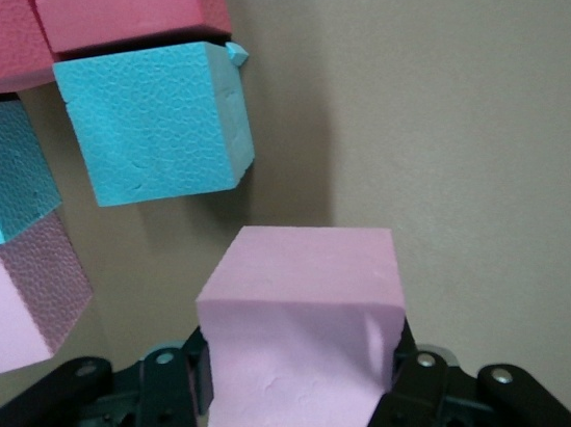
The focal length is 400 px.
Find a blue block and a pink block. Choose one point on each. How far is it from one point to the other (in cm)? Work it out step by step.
Blue block: at (158, 114), depth ≈ 15.6 cm
Pink block: at (302, 304), depth ≈ 11.6 cm
Difference in the image plane ≈ 8.6 cm
Depth difference = 15.6 - 11.6 = 4.0 cm
Straight-line distance = √(difference in the image plane² + depth difference²) = √(8.6² + 4.0²) = 9.5 cm
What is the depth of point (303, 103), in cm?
21.7
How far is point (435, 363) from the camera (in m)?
0.11
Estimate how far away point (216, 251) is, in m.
0.24
